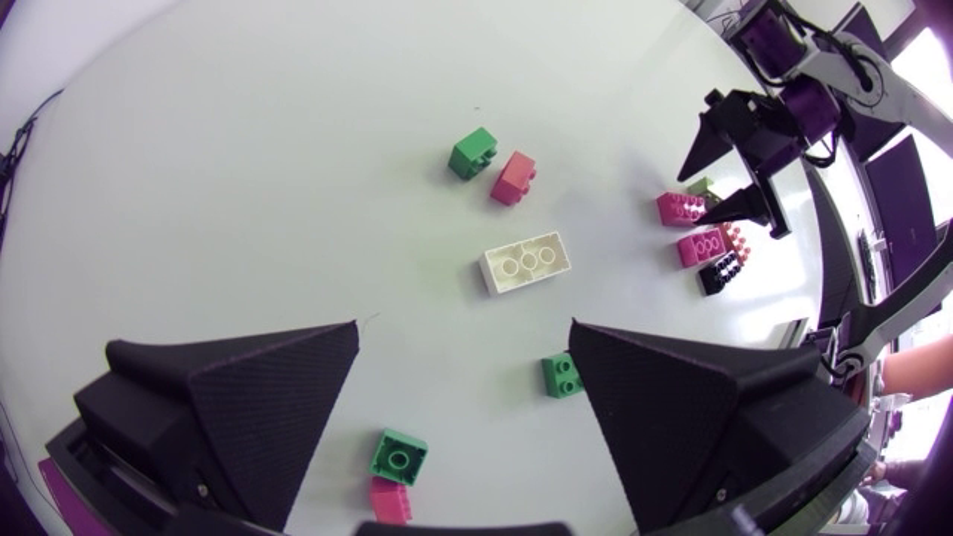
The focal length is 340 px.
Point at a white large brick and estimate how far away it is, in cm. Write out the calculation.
Pixel: (524, 264)
Opposite edges: (517, 241), (531, 284)
Apparent size = sqrt((531 - 517)^2 + (284 - 241)^2) = 45 px
True size: about 3.3 cm
Depth = focal length * true size / apparent size = 340 * 3.3 / 45 = 24.9 cm
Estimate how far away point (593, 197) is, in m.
0.301
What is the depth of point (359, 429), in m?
0.206
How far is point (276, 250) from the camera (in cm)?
23.0
